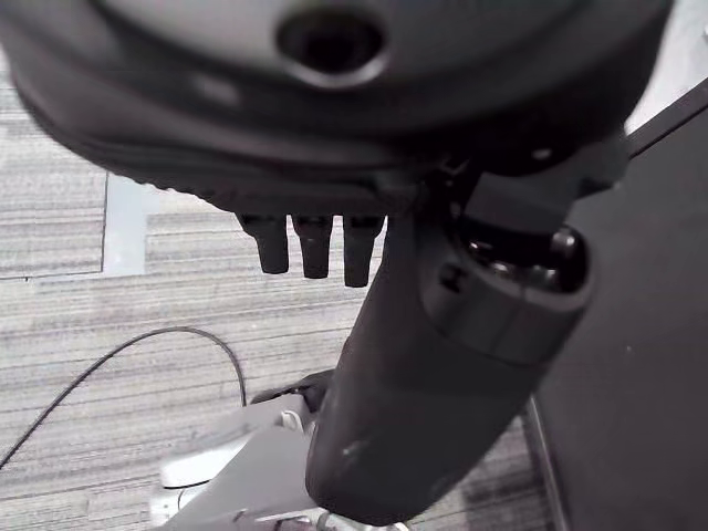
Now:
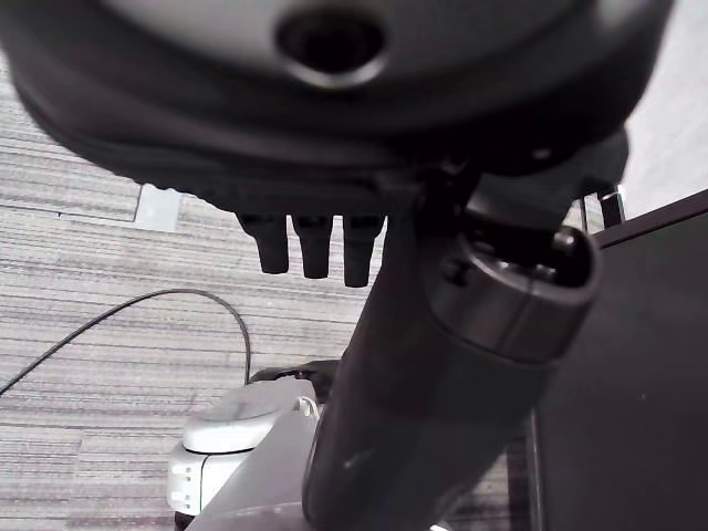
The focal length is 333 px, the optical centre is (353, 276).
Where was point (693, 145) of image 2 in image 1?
out of view
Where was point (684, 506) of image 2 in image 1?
out of view
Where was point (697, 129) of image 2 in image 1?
out of view
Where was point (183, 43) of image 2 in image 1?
on the gripper
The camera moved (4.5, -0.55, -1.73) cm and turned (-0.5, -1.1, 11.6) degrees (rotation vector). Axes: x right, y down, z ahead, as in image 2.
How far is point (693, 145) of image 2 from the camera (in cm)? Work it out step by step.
Match in image 1: out of view, so can't triangulate
Estimated depth ≈ 52.7 cm
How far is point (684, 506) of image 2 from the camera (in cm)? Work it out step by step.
Match in image 1: out of view, so can't triangulate
Estimated depth ≈ 44.0 cm
